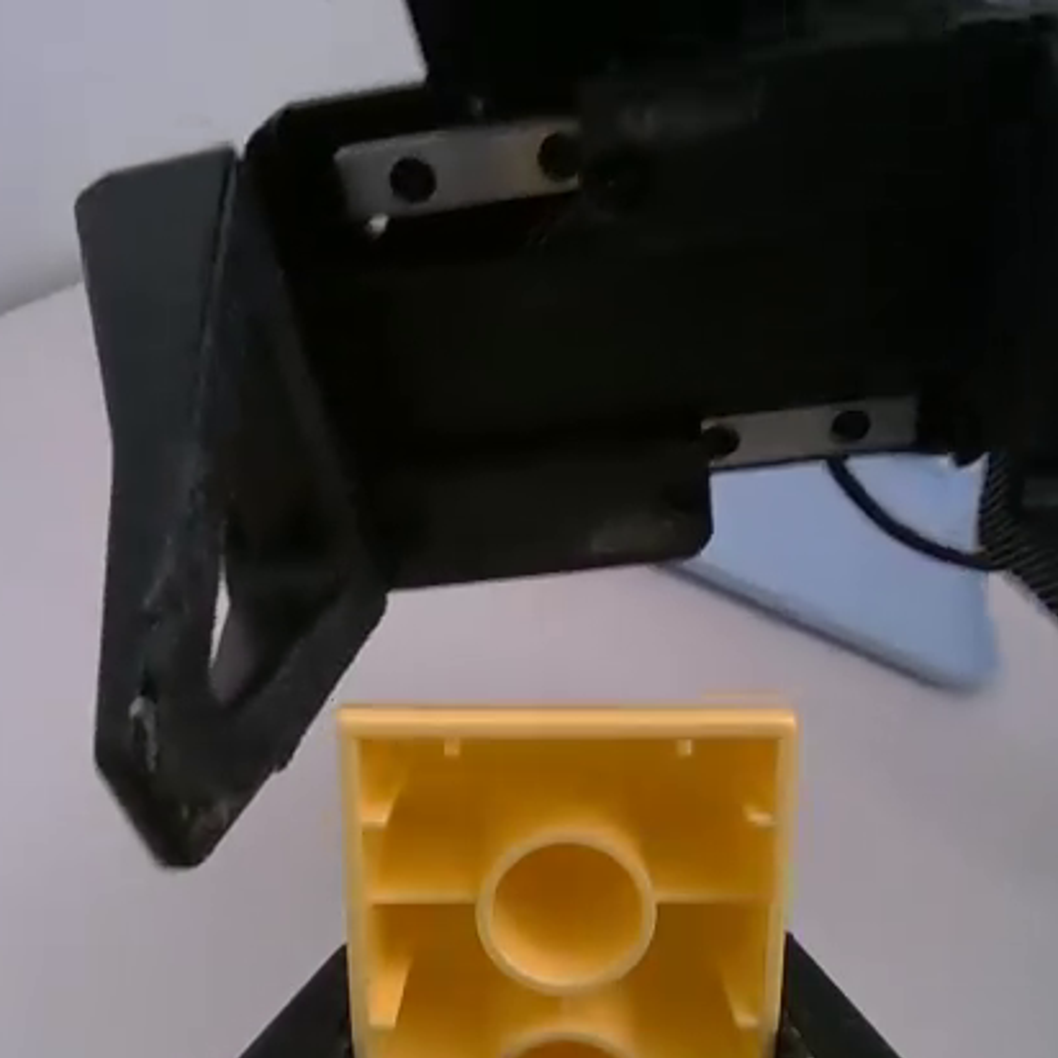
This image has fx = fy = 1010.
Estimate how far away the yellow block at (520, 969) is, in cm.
7.7
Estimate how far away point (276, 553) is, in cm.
13.3
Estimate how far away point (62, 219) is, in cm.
56.4
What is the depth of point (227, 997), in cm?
28.7
